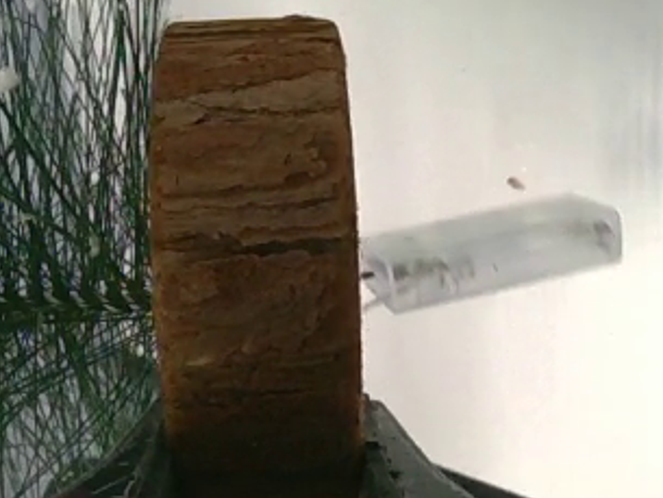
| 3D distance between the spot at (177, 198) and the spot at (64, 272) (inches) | 2.1 |
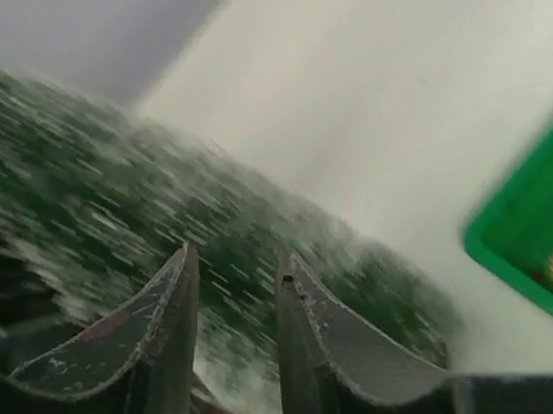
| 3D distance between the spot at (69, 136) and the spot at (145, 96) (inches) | 20.2 |
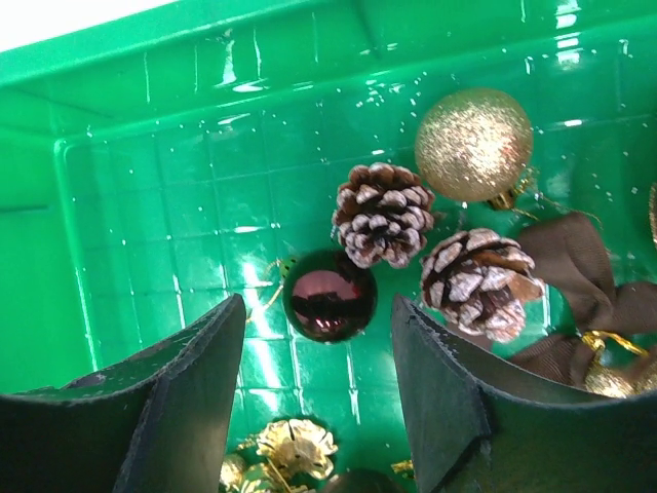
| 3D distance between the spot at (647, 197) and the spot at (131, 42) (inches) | 7.2 |
